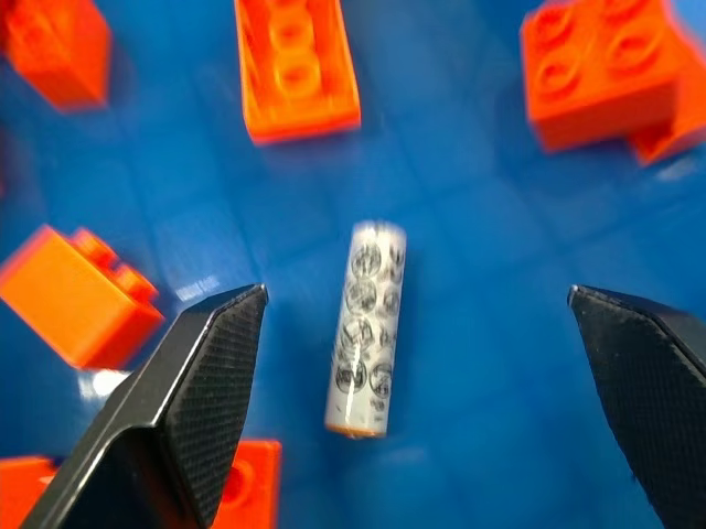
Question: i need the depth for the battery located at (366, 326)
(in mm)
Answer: around 102 mm

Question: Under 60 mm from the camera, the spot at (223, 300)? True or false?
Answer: false

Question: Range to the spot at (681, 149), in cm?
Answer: around 12.3 cm

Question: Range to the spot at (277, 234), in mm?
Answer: around 125 mm

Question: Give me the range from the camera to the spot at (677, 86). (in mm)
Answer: around 105 mm

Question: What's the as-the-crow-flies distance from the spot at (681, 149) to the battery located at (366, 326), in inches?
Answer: around 4.1 in

